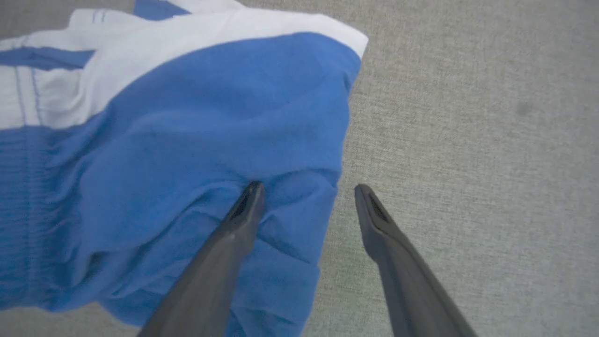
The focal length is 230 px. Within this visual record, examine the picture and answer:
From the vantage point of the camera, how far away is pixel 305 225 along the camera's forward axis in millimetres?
105

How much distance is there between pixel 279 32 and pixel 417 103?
8.3 centimetres

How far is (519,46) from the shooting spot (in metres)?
0.13

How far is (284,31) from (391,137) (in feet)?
0.26

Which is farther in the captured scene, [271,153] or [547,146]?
[547,146]

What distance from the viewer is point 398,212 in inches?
4.83

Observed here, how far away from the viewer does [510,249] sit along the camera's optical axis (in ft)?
0.41

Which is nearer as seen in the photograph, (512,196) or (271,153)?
(271,153)

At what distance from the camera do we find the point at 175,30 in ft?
0.38

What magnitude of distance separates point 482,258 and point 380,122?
9.2cm

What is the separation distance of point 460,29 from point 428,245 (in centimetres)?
12.5

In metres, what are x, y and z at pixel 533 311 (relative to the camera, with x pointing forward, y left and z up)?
(0.123, -0.132, -0.081)

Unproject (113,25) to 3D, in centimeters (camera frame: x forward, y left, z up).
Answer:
(11.6, 9.7, 7.4)

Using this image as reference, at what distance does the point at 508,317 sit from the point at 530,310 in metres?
0.01

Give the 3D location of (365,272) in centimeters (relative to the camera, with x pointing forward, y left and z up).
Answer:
(12.2, -3.5, -5.5)

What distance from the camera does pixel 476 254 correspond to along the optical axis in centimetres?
12.3

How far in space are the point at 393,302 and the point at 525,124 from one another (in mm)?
134

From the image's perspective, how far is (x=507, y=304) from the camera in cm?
12.3

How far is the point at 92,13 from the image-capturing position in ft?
0.38

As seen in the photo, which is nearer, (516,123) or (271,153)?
(271,153)

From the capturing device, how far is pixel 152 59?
0.11 m
